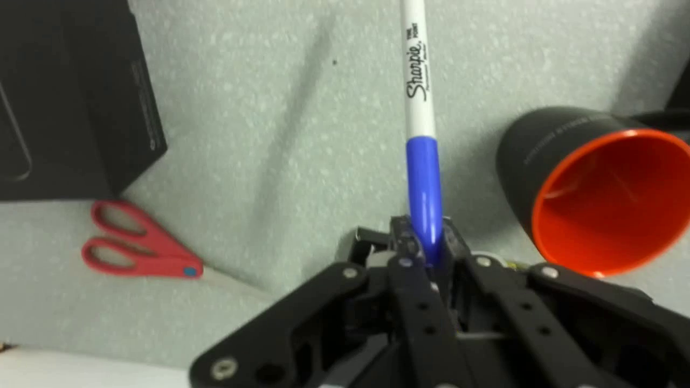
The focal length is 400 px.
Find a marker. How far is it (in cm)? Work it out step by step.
Pixel: (422, 147)
Edges: (407, 133), (435, 132)
Apparent size = sqrt((435 - 407)**2 + (133 - 132)**2) = 28 px
Actual size ~ 1.2 cm
Distance = focal length * actual size / apparent size = 400 * 1.2 / 28 = 17.1 cm
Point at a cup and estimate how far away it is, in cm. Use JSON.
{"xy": [593, 168], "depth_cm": 26.2}
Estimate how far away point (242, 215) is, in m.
0.314
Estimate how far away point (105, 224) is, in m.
0.313
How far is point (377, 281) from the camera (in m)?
0.126
